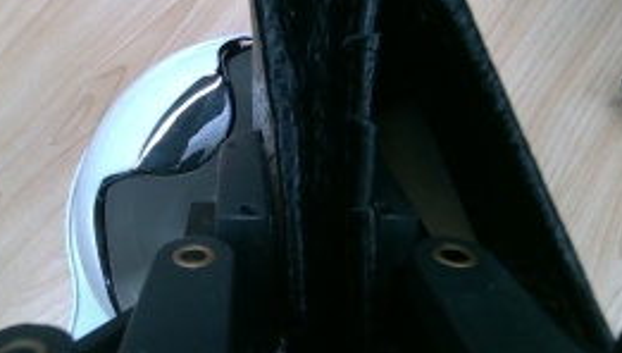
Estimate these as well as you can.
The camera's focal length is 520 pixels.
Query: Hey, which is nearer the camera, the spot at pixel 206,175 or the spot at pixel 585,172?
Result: the spot at pixel 206,175
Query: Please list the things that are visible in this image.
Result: Black gripper parts, a rounded white object, a dark upright object, a wood-grain surface
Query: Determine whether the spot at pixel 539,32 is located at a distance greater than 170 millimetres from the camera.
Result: yes
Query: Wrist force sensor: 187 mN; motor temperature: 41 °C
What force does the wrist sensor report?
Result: 187 mN
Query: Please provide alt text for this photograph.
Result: A close view past black gripper parts shows a dark upright object beside a rounded white item on a light wood-grain surface.
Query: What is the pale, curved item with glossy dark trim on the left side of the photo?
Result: It is a rounded white object with a grey inner area and shiny black trim, but its exact identity is unclear.
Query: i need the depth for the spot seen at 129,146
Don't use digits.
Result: one hundred fifty-eight millimetres
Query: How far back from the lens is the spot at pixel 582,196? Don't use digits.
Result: two hundred ninety-eight millimetres
